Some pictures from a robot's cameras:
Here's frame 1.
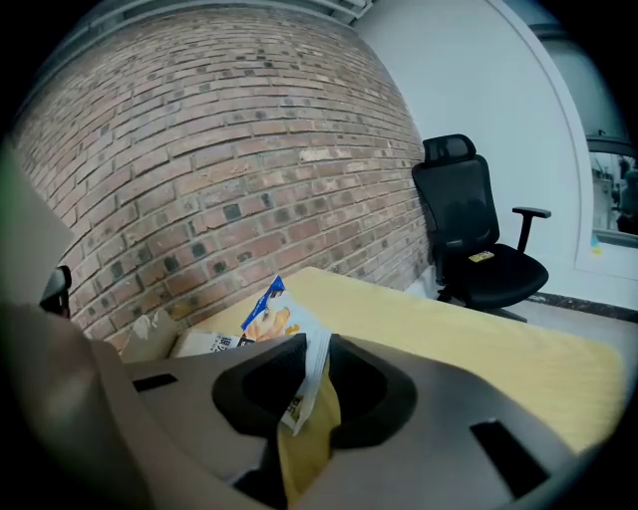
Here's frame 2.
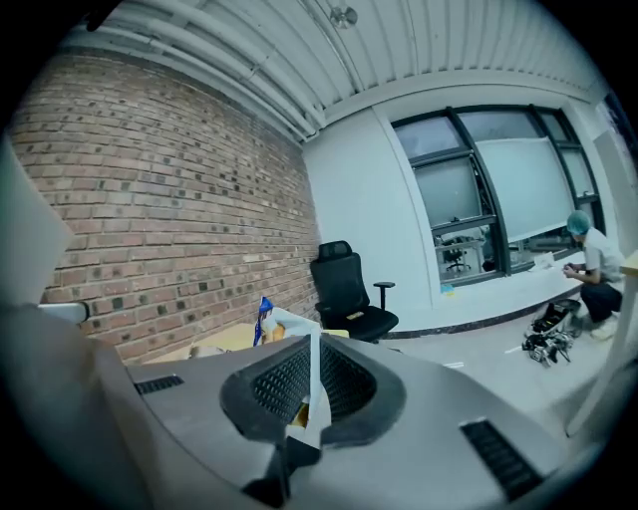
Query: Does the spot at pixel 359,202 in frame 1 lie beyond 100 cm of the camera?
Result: No.
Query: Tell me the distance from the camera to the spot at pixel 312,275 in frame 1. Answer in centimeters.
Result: 39.7 cm.
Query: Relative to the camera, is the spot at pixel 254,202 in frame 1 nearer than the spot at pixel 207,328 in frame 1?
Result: No.
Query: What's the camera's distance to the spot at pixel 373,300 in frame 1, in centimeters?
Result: 21.6 cm.
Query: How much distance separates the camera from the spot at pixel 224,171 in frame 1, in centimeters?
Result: 33.4 cm.
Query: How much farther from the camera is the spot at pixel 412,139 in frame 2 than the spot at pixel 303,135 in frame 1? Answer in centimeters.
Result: 101.3 cm.
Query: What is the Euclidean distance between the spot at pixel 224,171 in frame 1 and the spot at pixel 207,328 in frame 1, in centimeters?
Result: 41.2 cm.
